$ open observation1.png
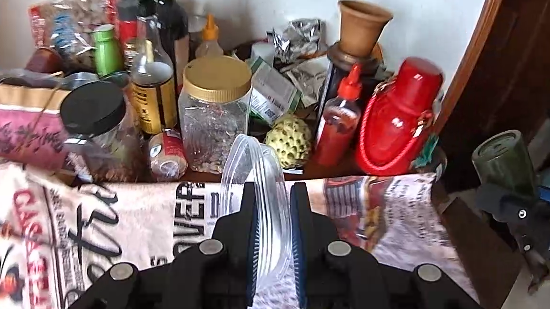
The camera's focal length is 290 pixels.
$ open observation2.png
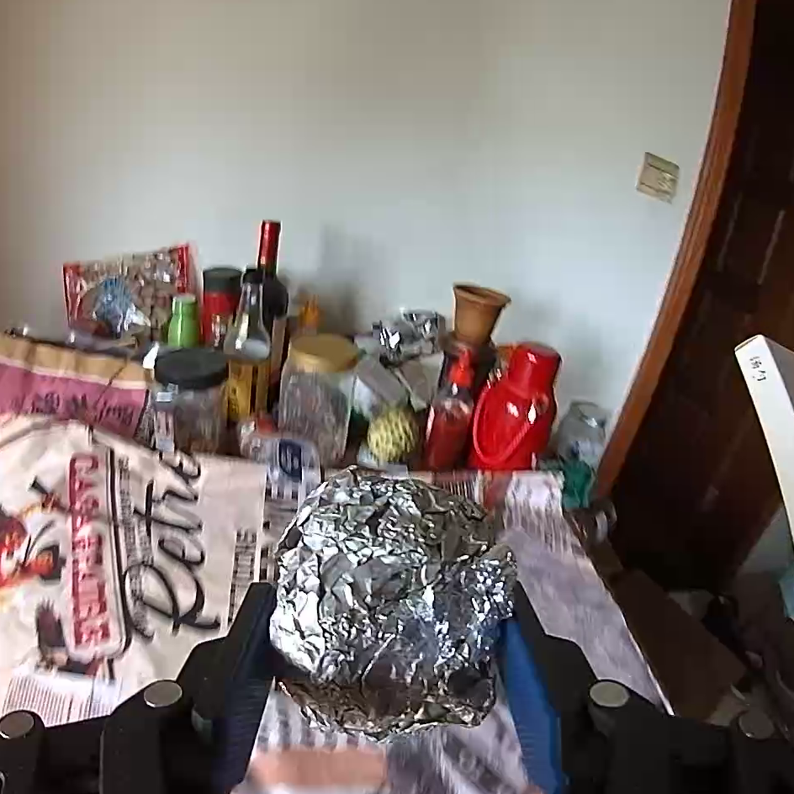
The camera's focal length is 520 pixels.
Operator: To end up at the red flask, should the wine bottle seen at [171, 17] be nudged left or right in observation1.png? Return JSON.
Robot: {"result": "right"}
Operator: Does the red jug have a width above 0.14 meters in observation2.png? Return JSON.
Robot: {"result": false}
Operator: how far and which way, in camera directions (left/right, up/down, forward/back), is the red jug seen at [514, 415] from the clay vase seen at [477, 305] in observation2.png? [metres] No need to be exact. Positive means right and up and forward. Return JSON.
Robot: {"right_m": 0.04, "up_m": -0.15, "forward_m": -0.03}
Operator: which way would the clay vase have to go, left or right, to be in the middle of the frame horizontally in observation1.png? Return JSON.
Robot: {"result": "left"}
